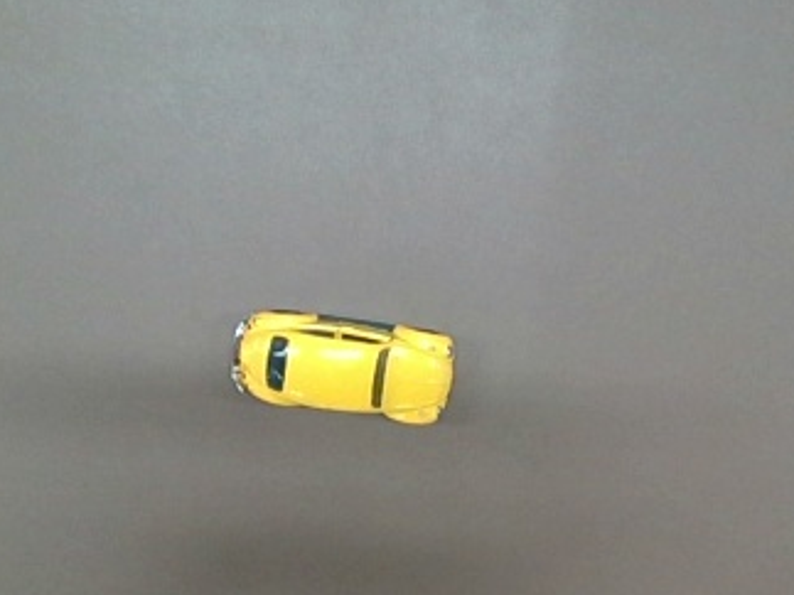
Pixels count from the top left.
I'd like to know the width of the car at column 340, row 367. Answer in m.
0.046
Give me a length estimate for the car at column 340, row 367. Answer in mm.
107
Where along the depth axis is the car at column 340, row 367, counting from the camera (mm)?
456
